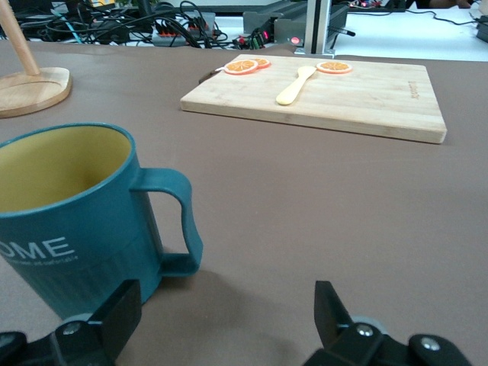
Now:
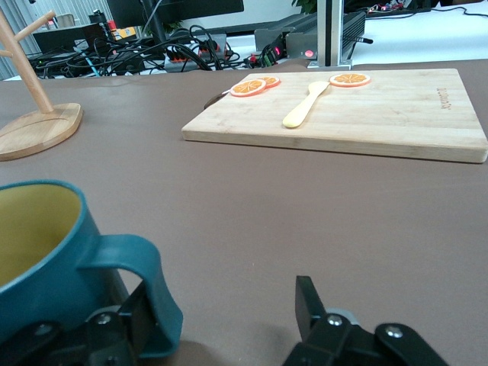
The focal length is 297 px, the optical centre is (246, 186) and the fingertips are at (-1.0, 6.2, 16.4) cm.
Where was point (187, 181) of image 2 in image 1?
[190, 145]
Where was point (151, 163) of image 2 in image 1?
[152, 129]
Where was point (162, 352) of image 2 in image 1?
[184, 273]
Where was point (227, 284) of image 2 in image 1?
[235, 227]
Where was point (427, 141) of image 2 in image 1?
[399, 123]
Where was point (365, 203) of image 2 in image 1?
[348, 170]
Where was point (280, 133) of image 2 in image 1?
[274, 108]
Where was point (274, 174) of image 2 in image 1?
[268, 143]
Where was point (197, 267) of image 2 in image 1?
[207, 213]
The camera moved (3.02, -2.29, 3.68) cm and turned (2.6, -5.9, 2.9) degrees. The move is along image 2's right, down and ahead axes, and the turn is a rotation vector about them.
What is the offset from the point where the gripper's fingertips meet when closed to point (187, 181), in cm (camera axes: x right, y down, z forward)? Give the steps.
In image 1: (190, 145)
Lens distortion: small
With the camera's turn undone = (190, 145) rotated by (-2.6, 5.9, -2.9) degrees = (220, 161)
Disparity in x = 220 - 187 = 33 px
Pixels from centre = 220 - 246 = -26 px
Depth = (focal length * move right - pixels from centre * move ahead) / disparity = (297 * 3.02 - (-26) * 3.68) / 33 = (896.94 - (-95.68)) / 33 = 992.62 / 33 = 30.1 cm
Right of the camera = (x - centre x) * depth / focal length = (187 - 246) * 30.1 / 297 = -6.0 cm
Down from the camera = (y - centre y) * depth / focal length = (181 - 186) * 30.1 / 297 = -0.5 cm
From the fingertips = (right, down, depth) - fingertips = (-6.0, -0.5, 30.1) - (-1.0, 6.2, 16.4) = (-5.0, -6.7, 13.7) cm
Would the fingertips close on that exact spot? no
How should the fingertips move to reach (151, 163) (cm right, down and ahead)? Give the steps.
In image 1: (152, 129)
Lens distortion: small
With the camera's turn undone = (152, 129) rotated by (-2.6, 5.9, -2.9) degrees = (183, 148)
Disparity in x = 183 - 151 = 32 px
Pixels from centre = 183 - 246 = -63 px
Depth = (focal length * move right - pixels from centre * move ahead) / disparity = (297 * 3.02 - (-63) * 3.68) / 32 = (896.94 - (-231.84)) / 32 = 1128.78 / 32 = 35.3 cm
Right of the camera = (x - centre x) * depth / focal length = (151 - 246) * 35.3 / 297 = -11.3 cm
Down from the camera = (y - centre y) * depth / focal length = (163 - 186) * 35.3 / 297 = -2.7 cm
From the fingertips = (right, down, depth) - fingertips = (-11.3, -2.7, 35.3) - (-1.0, 6.2, 16.4) = (-10.3, -8.9, 18.9) cm
Would the fingertips close on that exact spot? no
